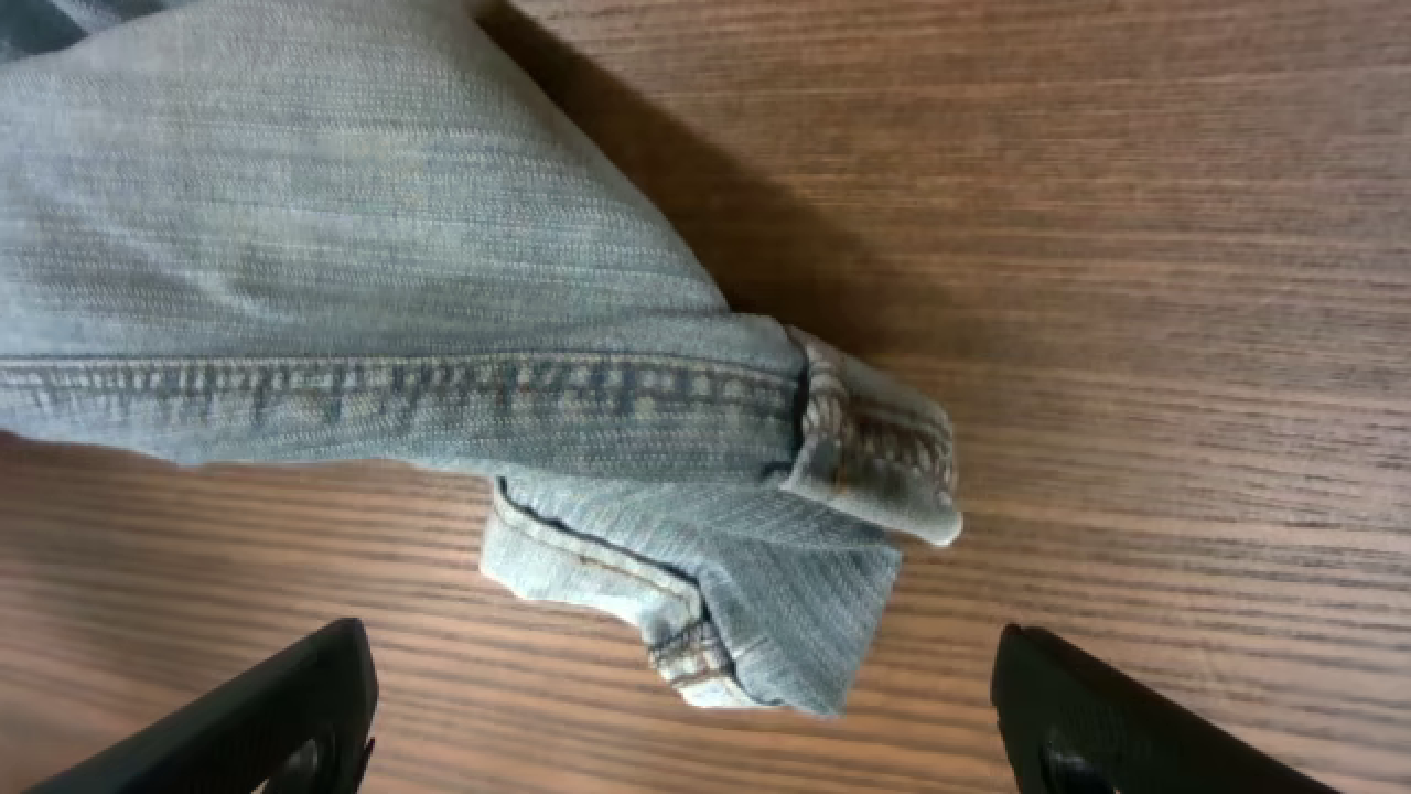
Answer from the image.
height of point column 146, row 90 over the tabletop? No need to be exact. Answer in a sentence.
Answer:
It's 33 mm up.
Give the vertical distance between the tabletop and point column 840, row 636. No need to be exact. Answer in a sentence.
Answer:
It's 32 mm up.
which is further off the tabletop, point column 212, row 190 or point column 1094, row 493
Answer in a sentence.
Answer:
Point column 212, row 190 is higher.
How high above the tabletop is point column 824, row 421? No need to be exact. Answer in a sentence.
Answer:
It's 35 mm up.
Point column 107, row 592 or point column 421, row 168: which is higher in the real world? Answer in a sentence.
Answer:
It's point column 421, row 168.
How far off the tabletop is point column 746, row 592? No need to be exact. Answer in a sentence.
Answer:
Its height is 32 mm.
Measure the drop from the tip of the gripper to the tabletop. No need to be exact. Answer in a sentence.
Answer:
I'd estimate 64 mm.
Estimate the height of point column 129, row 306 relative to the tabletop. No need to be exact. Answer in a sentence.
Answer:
Its height is 48 mm.
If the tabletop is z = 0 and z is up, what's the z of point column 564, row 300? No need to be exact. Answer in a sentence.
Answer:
It's 33 mm up.
